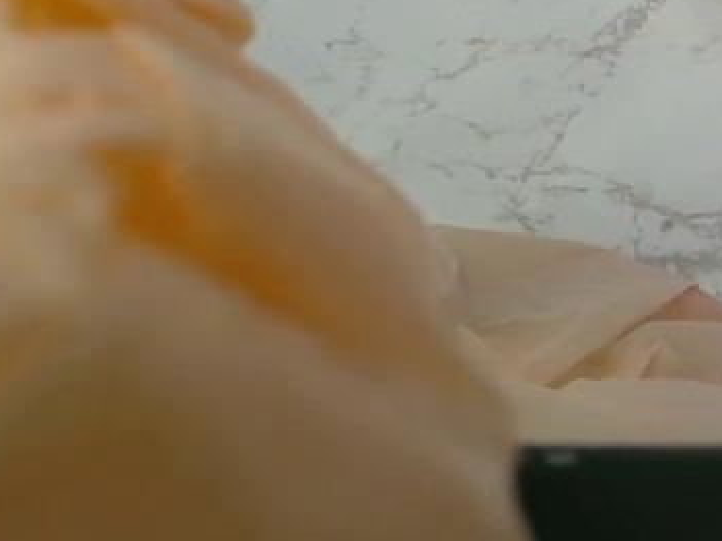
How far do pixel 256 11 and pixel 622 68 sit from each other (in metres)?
0.256

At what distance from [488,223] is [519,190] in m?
0.027

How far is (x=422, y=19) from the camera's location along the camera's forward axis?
1.736 feet

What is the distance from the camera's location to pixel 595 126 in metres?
0.472

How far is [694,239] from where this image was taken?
1.431 ft

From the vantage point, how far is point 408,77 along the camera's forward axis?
20.28 inches

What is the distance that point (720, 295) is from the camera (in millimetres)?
423

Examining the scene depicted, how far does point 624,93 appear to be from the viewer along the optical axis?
47.5 centimetres

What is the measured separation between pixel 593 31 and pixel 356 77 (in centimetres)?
15.1

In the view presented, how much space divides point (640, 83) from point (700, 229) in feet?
0.317

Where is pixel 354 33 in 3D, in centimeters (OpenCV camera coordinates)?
(-0.4, -16.2, 53.8)

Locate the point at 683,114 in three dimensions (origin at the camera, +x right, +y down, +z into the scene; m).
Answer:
(0.183, -0.089, 0.462)

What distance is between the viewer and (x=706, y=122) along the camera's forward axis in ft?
1.501

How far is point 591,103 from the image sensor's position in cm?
47.8

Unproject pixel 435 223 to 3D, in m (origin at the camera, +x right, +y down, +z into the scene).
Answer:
(0.043, -0.028, 0.474)

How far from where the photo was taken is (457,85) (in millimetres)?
504
